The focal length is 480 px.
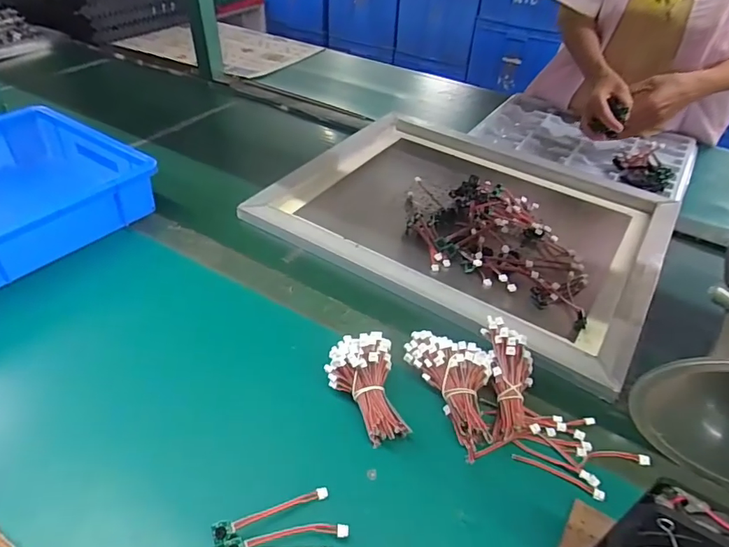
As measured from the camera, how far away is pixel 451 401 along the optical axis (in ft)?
1.430

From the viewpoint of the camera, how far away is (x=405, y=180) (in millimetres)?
778

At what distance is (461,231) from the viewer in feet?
2.174

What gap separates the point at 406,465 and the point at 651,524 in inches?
7.37

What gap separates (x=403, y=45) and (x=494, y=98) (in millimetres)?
1660

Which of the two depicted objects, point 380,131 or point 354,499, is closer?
point 354,499

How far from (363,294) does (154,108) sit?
30.25 inches

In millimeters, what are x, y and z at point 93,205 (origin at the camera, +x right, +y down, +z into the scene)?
(-328, -83, 579)

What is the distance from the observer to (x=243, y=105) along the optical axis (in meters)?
0.988

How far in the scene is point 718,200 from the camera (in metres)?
0.876

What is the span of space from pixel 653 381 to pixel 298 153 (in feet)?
2.451

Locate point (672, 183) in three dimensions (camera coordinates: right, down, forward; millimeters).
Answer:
(498, -145, 773)

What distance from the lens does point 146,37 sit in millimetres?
1285

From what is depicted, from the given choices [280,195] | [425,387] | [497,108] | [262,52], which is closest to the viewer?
[425,387]

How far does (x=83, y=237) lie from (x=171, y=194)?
0.152 metres

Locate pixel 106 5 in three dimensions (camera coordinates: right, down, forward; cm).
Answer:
(-64.6, -67.1, 120.0)

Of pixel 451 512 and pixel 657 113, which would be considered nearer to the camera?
pixel 451 512

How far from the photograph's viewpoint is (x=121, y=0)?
122.8 cm

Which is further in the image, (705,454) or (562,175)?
(562,175)

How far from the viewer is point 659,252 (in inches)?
24.62

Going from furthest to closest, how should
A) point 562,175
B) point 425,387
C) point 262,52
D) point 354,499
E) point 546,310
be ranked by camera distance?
point 262,52
point 562,175
point 546,310
point 425,387
point 354,499

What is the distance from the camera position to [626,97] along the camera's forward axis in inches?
29.65

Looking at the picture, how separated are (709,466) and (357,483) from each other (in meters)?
0.305
